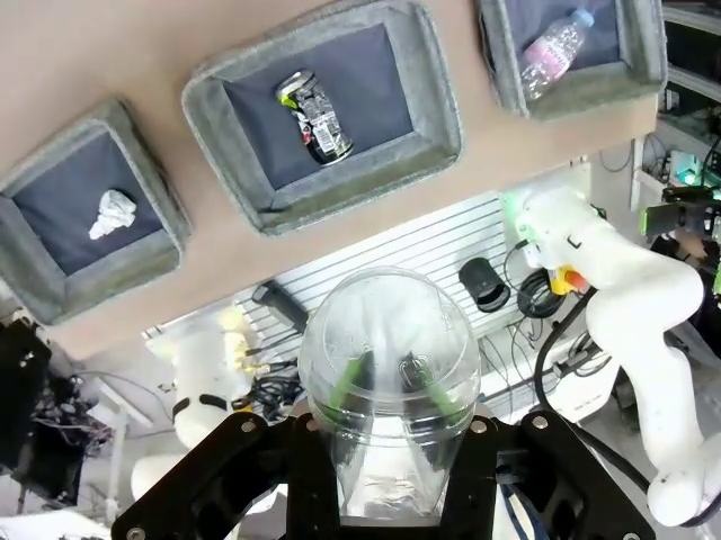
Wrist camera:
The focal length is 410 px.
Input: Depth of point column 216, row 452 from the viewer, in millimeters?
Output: 94 millimeters
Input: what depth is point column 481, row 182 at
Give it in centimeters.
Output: 60.7 centimeters
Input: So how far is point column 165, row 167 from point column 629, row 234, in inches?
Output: 94.9 inches
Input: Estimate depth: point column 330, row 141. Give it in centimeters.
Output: 46.6 centimeters
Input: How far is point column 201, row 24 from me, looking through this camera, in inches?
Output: 15.1 inches
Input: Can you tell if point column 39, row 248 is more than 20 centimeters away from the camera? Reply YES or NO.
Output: YES
